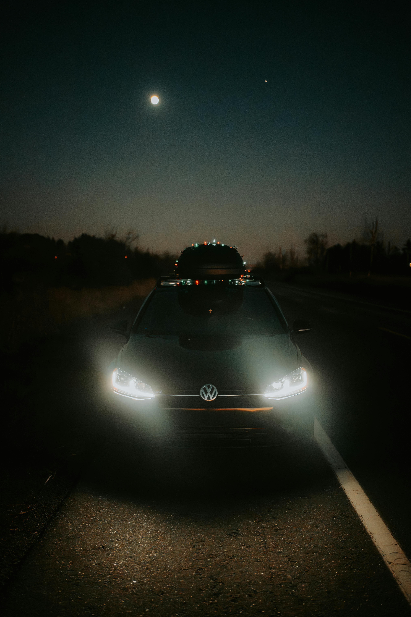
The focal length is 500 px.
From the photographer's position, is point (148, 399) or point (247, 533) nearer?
point (247, 533)

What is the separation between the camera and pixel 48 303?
1419 cm

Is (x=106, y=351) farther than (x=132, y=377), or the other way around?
(x=106, y=351)

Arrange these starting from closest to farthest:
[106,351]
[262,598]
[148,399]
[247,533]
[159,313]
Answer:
[262,598] → [247,533] → [148,399] → [159,313] → [106,351]

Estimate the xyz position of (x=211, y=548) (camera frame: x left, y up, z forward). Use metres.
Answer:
(-0.03, -1.43, 2.97)

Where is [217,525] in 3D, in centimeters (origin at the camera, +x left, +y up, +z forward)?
(-8, -142, 326)

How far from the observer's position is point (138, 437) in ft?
13.0

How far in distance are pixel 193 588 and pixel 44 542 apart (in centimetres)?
104

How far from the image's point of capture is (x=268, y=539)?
3072 millimetres

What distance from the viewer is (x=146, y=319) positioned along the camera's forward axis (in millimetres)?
5676

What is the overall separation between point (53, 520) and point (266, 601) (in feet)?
5.21

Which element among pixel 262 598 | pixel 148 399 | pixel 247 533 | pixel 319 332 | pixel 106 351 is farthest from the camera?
pixel 319 332

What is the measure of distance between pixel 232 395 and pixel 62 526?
5.00 feet

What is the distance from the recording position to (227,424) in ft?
12.7

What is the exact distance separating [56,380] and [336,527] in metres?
5.71

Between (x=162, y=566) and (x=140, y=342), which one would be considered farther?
(x=140, y=342)

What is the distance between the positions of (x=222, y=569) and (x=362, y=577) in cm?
75

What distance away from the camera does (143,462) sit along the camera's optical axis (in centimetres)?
436

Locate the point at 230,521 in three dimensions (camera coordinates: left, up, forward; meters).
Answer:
(-0.17, -1.42, 3.31)

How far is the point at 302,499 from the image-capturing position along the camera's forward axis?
3.62 m

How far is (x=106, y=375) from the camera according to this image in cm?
454

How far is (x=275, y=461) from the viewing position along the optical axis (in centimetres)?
439

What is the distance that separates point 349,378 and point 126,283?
49244mm
